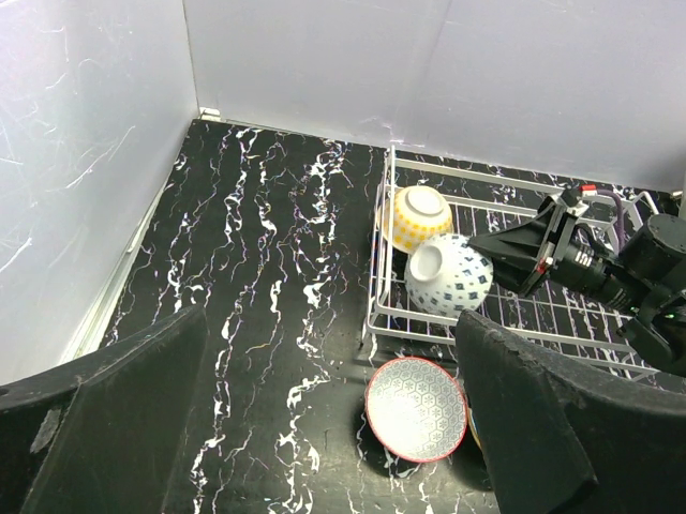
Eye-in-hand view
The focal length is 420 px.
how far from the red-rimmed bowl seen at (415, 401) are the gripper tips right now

404 millimeters.

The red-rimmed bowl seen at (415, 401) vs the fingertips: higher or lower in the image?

Lower.

